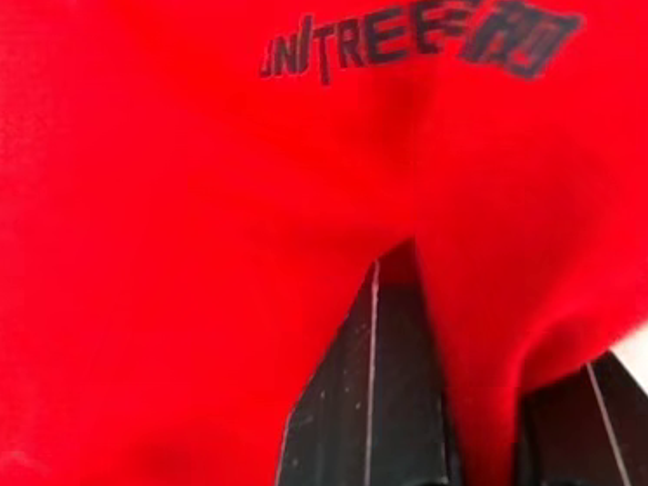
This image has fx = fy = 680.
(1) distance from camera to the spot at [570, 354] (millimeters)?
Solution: About 61 mm.
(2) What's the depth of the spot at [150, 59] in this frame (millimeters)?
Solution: About 106 mm.
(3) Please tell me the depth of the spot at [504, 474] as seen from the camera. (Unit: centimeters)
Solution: About 6.2 cm.
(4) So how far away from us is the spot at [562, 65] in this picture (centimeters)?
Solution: About 6.1 cm.
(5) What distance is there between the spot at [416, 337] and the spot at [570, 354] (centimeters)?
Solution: About 1.5 cm.
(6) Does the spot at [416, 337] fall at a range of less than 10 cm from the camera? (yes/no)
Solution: Yes.
